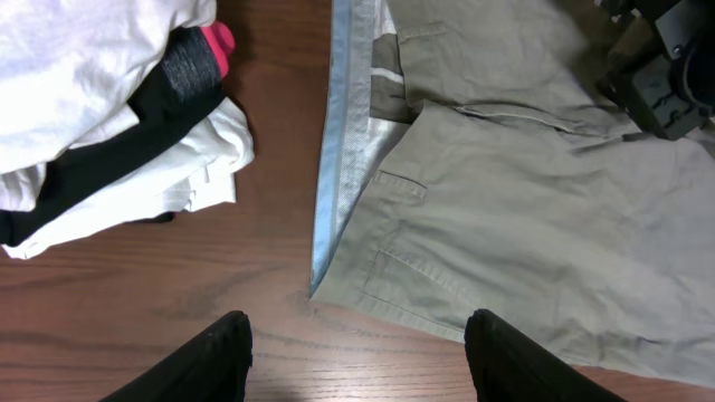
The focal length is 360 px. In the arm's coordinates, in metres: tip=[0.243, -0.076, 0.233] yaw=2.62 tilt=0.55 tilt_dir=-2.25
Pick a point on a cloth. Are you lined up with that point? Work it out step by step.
Cloth: pixel (534, 219)
Where the gripper would land: (333, 258)
Offset right in the picture ~ 0.199 m
Offset up in the picture ~ 0.039 m
Picture right, in the arm's axes = (cos(yaw), sin(yaw)) = (cos(2.62), sin(2.62)) = (-0.867, 0.498)
Picture up, in the arm's axes = (-sin(yaw), cos(yaw)) = (-0.498, -0.867)
Move = offset right * picture right + offset up * picture up = 0.199 * (-0.867, 0.498) + 0.039 * (-0.498, -0.867) = (-0.192, 0.065) m
Target = tip + move = (0.243, -0.076) + (-0.192, 0.065) = (0.051, -0.011) m
Distance to move = sqrt((-0.192)**2 + 0.065**2) = 0.203 m
Lined up (within 0.02 m)? 0.203 >= 0.02, so no
